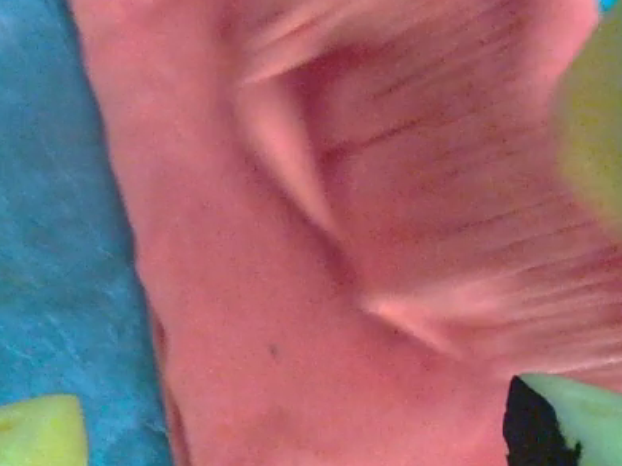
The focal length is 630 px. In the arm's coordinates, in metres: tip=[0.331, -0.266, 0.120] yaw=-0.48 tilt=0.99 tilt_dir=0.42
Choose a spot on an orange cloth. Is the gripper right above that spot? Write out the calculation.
Orange cloth: pixel (341, 438)
Where the gripper would land: (28, 383)
Offset right in the picture: about 0.112 m
Offset up in the picture: about -0.024 m
Picture right, in the arm's axes = (cos(yaw), sin(yaw)) = (cos(-0.48), sin(-0.48)) = (0.887, -0.462)
Picture up, in the arm's axes = (-sin(yaw), cos(yaw)) = (0.462, 0.887)
Move = offset right * picture right + offset up * picture up = 0.112 * (0.887, -0.462) + (-0.024) * (0.462, 0.887) = (0.088, -0.073) m
Target = tip + move = (0.331, -0.266) + (0.088, -0.073) = (0.419, -0.339) m
Length of the move = sqrt(0.088^2 + (-0.073)^2) = 0.114 m
Lined up (within 0.02 m)? 0.114 >= 0.02, so no
